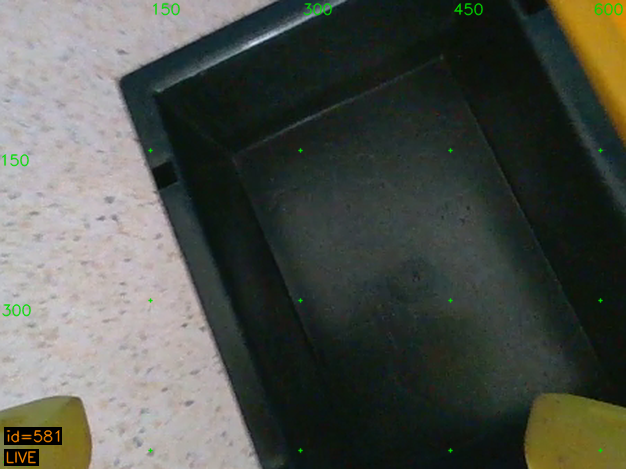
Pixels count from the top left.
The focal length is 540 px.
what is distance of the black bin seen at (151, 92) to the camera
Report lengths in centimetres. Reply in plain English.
Looks like 15.8cm.
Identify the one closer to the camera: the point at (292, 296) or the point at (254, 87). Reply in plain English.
The point at (254, 87) is nearer.
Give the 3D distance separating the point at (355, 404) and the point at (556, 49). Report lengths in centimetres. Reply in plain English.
I'd say 14.4cm.
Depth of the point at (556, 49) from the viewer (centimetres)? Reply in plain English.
14.2cm.
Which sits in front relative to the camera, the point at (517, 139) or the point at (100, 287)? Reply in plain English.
Closer: the point at (517, 139)
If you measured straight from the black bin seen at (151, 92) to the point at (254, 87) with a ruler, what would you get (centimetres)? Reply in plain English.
Around 3.7cm, point to point.
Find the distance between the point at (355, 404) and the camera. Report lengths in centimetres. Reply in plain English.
21.4cm.
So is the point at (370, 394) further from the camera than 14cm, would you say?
yes
